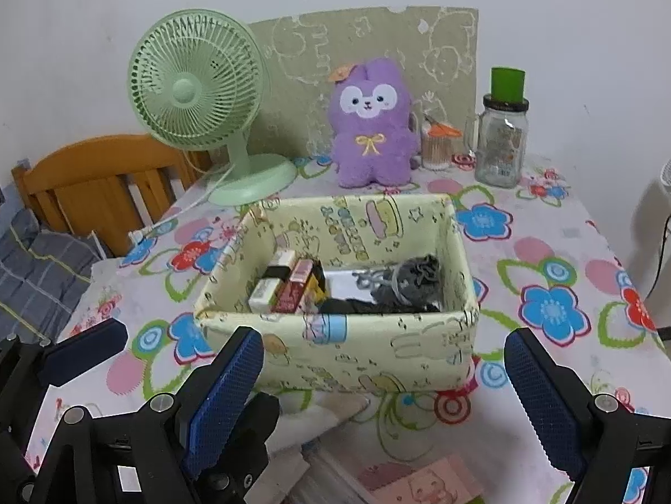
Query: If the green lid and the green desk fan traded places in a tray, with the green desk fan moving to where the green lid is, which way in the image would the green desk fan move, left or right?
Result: Right.
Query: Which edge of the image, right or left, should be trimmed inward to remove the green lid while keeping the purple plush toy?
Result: Right.
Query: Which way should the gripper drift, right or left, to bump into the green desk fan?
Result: Left.
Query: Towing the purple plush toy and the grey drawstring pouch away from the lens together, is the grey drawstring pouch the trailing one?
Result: Yes.
